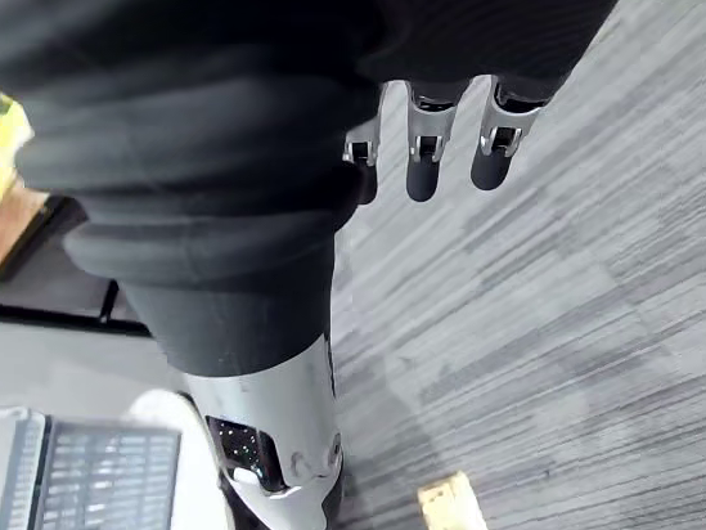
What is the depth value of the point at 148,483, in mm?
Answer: 620 millimeters
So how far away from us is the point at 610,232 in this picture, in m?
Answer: 0.611 meters
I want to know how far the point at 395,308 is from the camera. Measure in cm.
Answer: 90.6 centimeters
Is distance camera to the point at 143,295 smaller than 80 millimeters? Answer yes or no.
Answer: yes
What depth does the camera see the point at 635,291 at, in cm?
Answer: 56.2 centimeters
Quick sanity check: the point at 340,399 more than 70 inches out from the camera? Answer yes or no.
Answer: no
